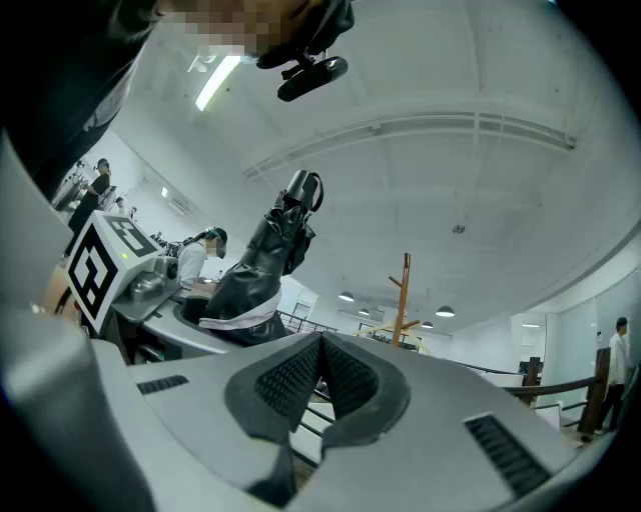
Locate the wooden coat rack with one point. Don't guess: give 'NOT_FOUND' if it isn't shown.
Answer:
(x=405, y=297)
